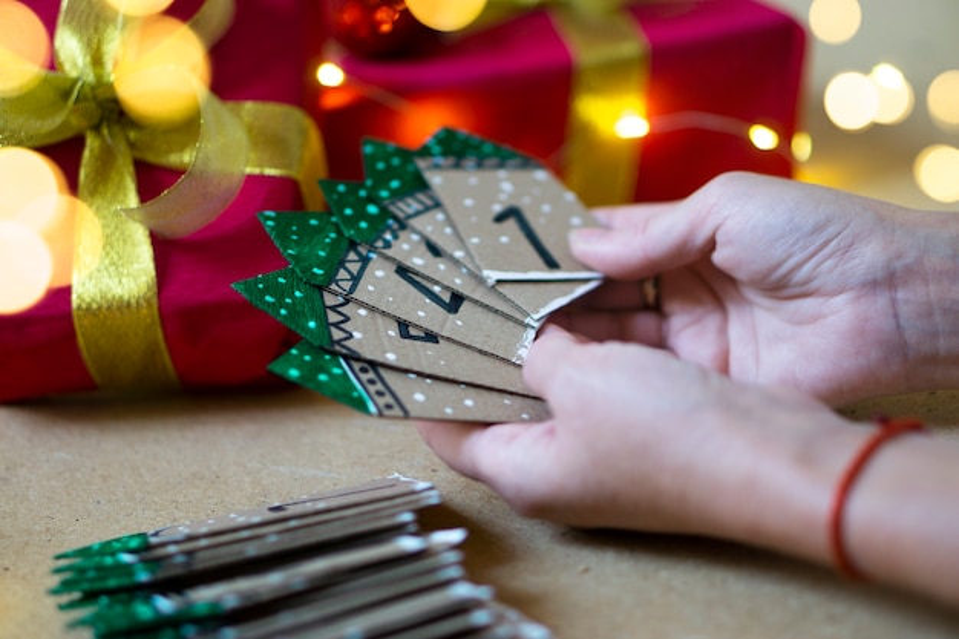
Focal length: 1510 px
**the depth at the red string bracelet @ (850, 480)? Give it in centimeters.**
Depth: 50.9 centimeters.

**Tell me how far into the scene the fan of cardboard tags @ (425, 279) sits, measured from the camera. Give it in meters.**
0.652 meters or so.

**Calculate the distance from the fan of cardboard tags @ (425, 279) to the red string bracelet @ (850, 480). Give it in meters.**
That's roughly 0.219 meters.

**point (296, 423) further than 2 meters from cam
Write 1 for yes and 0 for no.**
0

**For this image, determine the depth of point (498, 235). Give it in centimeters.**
I'd say 68.2 centimeters.

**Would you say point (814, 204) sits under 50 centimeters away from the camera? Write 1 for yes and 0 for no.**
0

